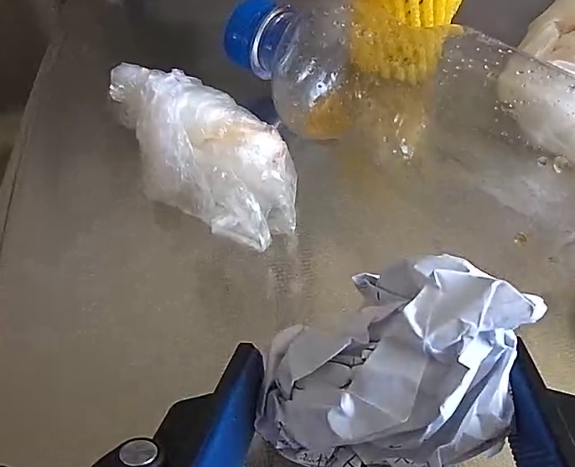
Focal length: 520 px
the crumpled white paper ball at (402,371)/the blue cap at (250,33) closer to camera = crumpled white paper ball
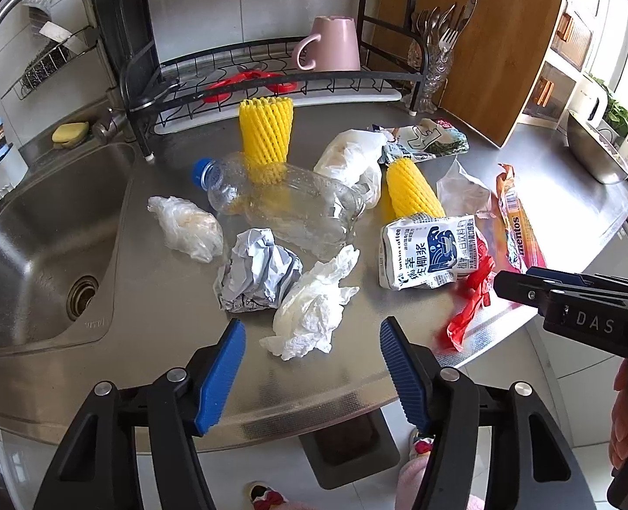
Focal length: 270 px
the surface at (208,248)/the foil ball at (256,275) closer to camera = foil ball at (256,275)
